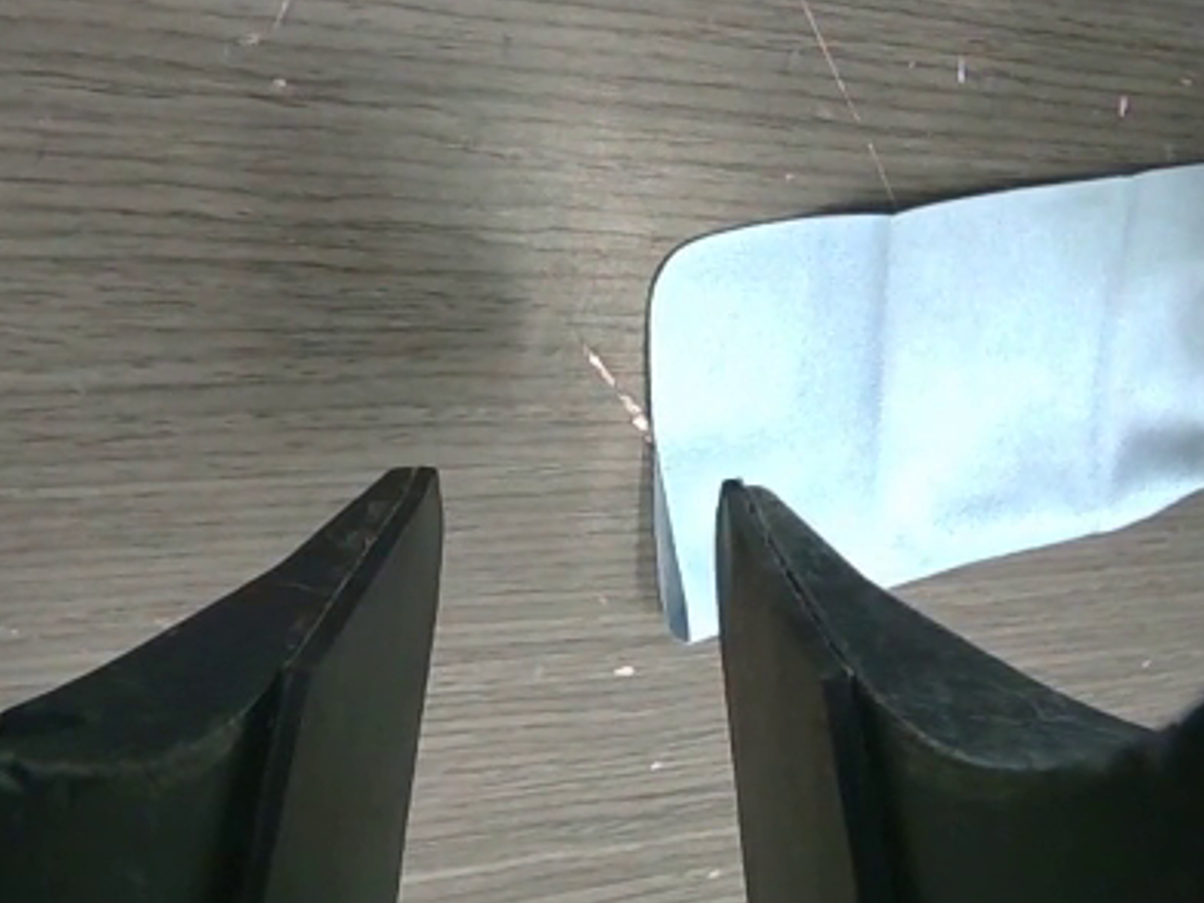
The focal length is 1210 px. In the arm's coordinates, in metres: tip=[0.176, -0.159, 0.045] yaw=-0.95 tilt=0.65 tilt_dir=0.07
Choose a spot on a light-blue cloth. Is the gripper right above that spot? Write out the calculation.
Light-blue cloth: pixel (981, 376)
Where the gripper would land: (487, 405)
Offset right in the image ≈ 0.088 m
Offset up in the image ≈ -0.005 m, ignoring height (the point only appears above the landing spot because of the viewpoint)
Image right, in the arm's axes = (cos(yaw), sin(yaw)) = (cos(-0.95), sin(-0.95)) = (0.582, -0.813)
Image up, in the arm's axes = (-sin(yaw), cos(yaw)) = (0.813, 0.582)
Move = offset right × image right + offset up × image up = 0.088 × (0.582, -0.813) + (-0.005) × (0.813, 0.582) = (0.047, -0.074) m
Target = tip + move = (0.176, -0.159) + (0.047, -0.074) = (0.223, -0.233) m
Distance to move = √(0.047² + (-0.074)²) = 0.088 m
Lined up (within 0.02 m)? 0.088 ≥ 0.02, so no
